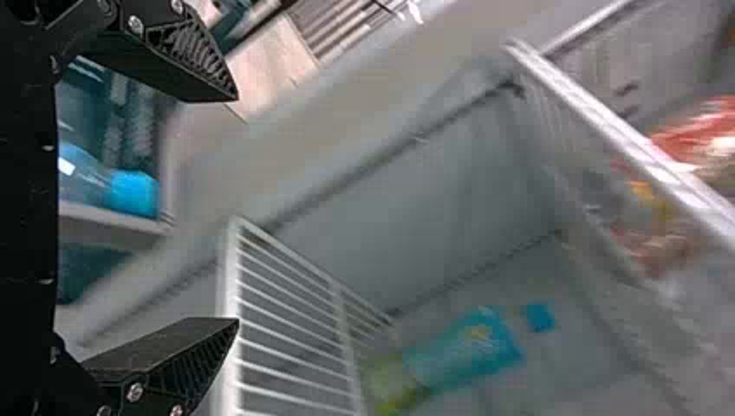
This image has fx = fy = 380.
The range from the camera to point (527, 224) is 49.7 cm.
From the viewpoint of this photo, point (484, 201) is 44.3 cm away.
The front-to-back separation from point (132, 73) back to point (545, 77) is 10.8 cm.
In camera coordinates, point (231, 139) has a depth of 33.2 cm.
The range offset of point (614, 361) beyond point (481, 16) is 16.1 cm.
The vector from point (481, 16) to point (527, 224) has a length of 29.7 cm.
